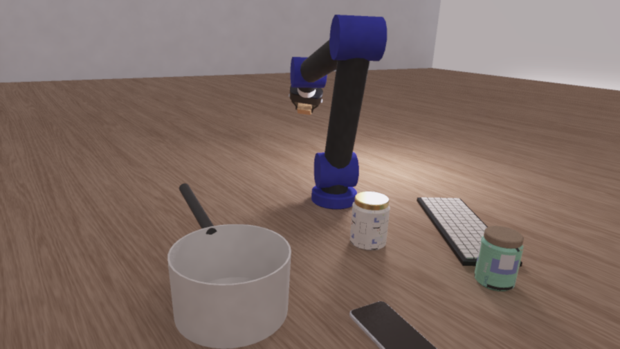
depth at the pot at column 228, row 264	82.0 centimeters
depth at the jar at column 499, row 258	80.2 centimeters
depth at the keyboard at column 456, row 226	105.7 centimeters
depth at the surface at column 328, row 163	114.7 centimeters
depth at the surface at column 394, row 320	72.0 centimeters
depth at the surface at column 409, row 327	70.3 centimeters
